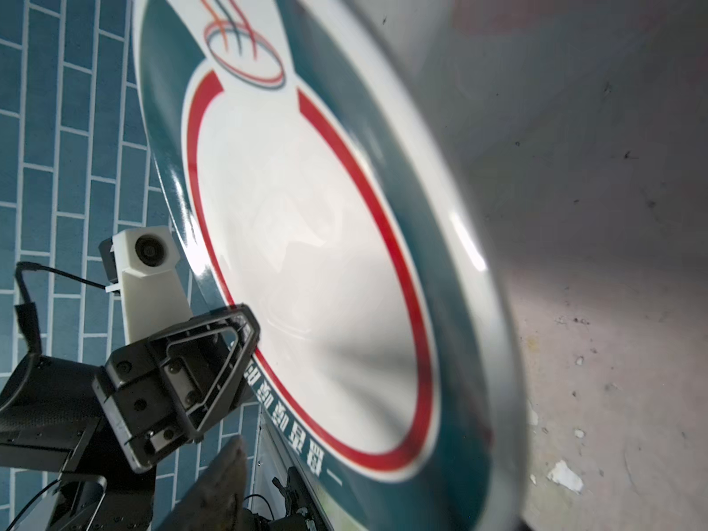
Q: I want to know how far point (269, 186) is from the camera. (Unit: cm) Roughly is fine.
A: 10 cm
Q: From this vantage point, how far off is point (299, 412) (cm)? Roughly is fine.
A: 15 cm
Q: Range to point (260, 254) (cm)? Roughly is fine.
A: 13 cm
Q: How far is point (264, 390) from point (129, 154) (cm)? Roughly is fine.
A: 54 cm
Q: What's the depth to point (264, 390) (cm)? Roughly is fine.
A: 17 cm
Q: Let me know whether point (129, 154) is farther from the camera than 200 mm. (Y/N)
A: Y
